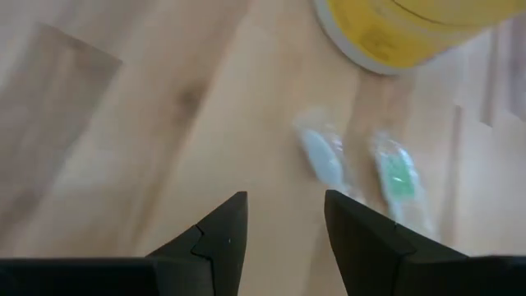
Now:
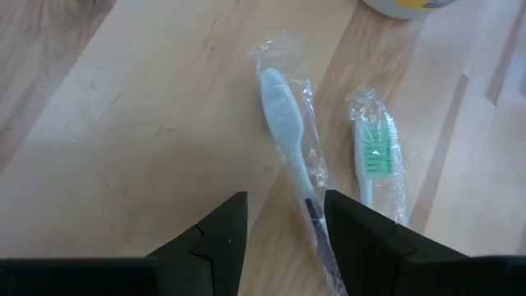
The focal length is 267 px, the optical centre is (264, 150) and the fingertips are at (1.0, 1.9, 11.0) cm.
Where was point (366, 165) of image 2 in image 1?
[391, 190]
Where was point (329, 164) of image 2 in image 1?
[363, 193]
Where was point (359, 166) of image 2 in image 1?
[385, 191]
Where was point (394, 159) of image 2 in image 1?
[414, 183]
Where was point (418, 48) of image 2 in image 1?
[415, 93]
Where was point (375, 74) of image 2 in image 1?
[383, 119]
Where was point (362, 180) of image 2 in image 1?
[390, 202]
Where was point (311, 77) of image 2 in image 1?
[336, 131]
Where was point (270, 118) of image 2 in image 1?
[316, 165]
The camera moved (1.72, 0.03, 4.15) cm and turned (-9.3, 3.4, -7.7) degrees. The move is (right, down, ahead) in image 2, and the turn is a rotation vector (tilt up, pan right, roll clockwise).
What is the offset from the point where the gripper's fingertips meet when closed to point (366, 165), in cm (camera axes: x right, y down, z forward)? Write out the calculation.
In image 1: (391, 190)
Lens distortion: small
With the camera's turn undone = (391, 190) rotated by (9.3, -3.4, 7.7) degrees = (367, 161)
Disparity in y = 161 - 165 = -4 px, too small to triangulate
Estimated depth ≈ 13.2 cm
Right of the camera = (x - centre x) × depth / focal length = (366 - 264) × 13.2 / 267 = 5.0 cm
Down from the camera = (y - centre y) × depth / focal length = (165 - 150) × 13.2 / 267 = 0.7 cm
Offset = (right, down, depth) - fingertips = (5.0, 0.7, 13.2) - (1.0, 1.9, 11.0) = (4.0, -1.2, 2.2) cm
Between the fingers? no
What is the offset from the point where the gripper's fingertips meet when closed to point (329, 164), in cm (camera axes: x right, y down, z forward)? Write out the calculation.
In image 1: (363, 193)
Lens distortion: small
With the camera's turn undone = (363, 193) rotated by (9.3, -3.4, 7.7) degrees = (340, 160)
Disparity in x = 340 - 329 = 11 px
Pixels from centre = 340 - 264 = 76 px
Depth = (focal length × move right - pixels from centre × move ahead) / disparity = (267 × 1.72 - 76 × 4.15) / 11 = (459.24 - 315.4) / 11 = 143.84 / 11 = 13.1 cm
Right of the camera = (x - centre x) × depth / focal length = (329 - 264) × 13.1 / 267 = 3.2 cm
Down from the camera = (y - centre y) × depth / focal length = (164 - 150) × 13.1 / 267 = 0.7 cm
Offset = (right, down, depth) - fingertips = (3.2, 0.7, 13.1) - (1.0, 1.9, 11.0) = (2.2, -1.2, 2.1) cm
Between the fingers? no
